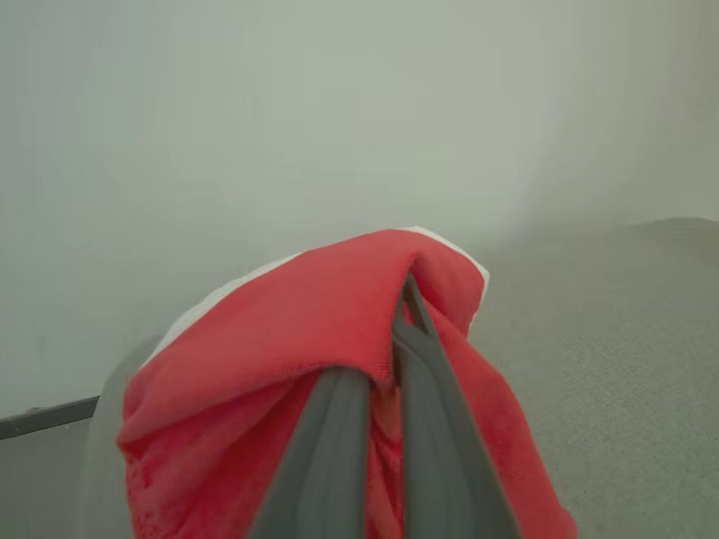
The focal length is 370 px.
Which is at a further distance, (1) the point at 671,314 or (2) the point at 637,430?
(1) the point at 671,314

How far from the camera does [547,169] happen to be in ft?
2.337

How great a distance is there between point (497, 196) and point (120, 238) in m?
0.649

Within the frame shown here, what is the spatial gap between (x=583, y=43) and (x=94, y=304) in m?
0.894

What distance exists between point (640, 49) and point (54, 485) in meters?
1.271

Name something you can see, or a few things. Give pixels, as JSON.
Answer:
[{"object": "red garment", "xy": [278, 337]}]

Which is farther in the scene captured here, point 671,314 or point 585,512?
point 671,314

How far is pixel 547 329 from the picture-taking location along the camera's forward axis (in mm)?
371

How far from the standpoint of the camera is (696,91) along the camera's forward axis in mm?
710

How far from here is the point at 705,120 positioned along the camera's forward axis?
757mm

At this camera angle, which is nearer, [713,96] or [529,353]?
[529,353]

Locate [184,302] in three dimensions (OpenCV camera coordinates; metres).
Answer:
(-0.305, 0.059, 0.653)

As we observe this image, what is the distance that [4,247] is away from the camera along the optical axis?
522 mm

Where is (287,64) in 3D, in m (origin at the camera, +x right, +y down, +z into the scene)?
(-0.096, -0.274, 0.517)

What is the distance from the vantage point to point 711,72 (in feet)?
2.290

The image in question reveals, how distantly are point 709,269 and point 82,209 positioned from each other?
85.3 cm

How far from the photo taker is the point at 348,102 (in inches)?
22.21

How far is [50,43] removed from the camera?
0.433 metres
